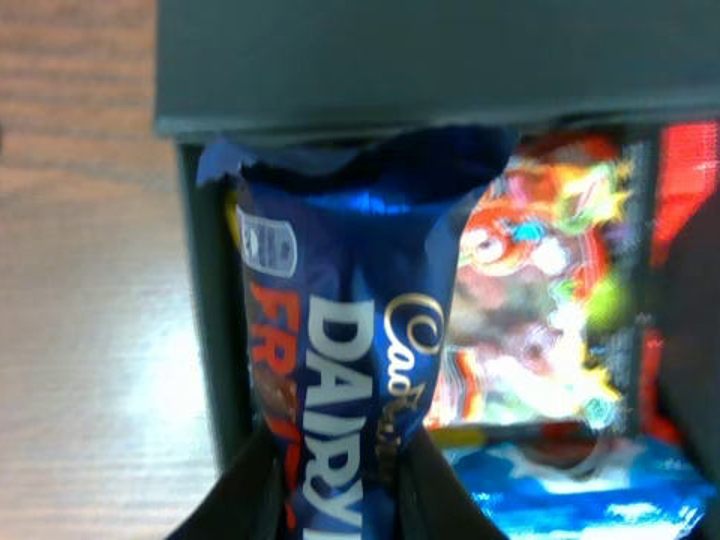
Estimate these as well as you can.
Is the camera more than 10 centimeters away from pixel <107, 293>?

yes

